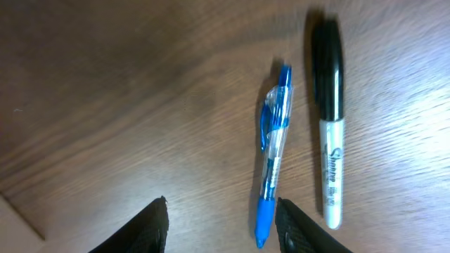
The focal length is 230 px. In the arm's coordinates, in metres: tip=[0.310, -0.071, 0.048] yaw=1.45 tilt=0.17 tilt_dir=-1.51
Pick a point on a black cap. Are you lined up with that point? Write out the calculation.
Black cap: pixel (325, 43)
Spot straight below the gripper: (239, 138)
Offset right in the image ~ 0.040 m
Offset up in the image ~ 0.060 m
Image right, in the arm's axes = (cos(yaw), sin(yaw)) = (cos(1.45), sin(1.45)) = (0.121, 0.993)
Image up, in the arm's axes = (-sin(yaw), cos(yaw)) = (-0.993, 0.121)
Move = offset right * image right + offset up * image up = 0.040 * (0.121, 0.993) + 0.060 * (-0.993, 0.121) = (-0.055, 0.047) m
New position = tip + move = (0.310, -0.071) + (-0.055, 0.047) = (0.255, -0.024) m
Length of the move = sqrt((-0.055)**2 + 0.047**2) = 0.072 m
Lined up (within 0.02 m)? 0.072 >= 0.02, so no
